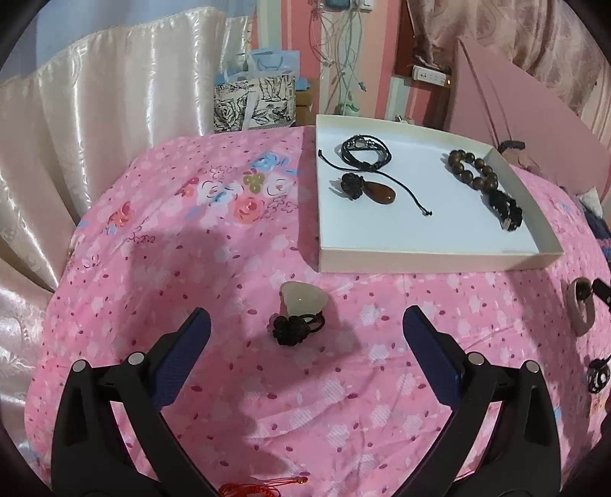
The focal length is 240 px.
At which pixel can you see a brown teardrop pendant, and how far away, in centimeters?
(376, 191), 23.6 centimeters

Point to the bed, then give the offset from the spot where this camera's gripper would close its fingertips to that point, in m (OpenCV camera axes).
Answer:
[254,255], offset (-0.041, -0.026, 0.061)

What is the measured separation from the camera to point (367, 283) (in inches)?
7.22

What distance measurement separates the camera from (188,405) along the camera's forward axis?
0.115 metres

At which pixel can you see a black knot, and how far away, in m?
(291, 331), 0.144 m

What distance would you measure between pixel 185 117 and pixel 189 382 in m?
0.434

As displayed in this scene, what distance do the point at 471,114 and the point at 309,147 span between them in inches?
33.62

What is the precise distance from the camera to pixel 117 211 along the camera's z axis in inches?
8.63

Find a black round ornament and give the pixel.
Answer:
(597, 376)

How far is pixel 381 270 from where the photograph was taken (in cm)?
18.3

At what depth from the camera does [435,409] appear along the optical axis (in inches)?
4.61

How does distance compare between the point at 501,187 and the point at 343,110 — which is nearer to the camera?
the point at 501,187

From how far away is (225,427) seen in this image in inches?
4.36

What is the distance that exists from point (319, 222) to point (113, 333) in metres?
0.193

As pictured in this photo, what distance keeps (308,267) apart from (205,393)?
12.5 cm

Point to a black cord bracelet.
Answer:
(364, 151)

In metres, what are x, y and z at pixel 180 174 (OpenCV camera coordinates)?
(-0.158, -0.087, 0.259)

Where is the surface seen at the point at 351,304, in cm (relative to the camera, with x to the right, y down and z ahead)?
(3.4, 4.5, 17.3)

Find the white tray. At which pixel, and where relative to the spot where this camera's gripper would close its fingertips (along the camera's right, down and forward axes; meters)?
(431, 260), offset (0.101, -0.022, 0.039)

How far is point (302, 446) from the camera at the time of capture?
10.7cm

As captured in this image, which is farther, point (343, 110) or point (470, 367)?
point (343, 110)

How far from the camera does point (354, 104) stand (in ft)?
2.684

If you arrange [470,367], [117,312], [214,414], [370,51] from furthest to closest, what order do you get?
[370,51] → [117,312] → [214,414] → [470,367]
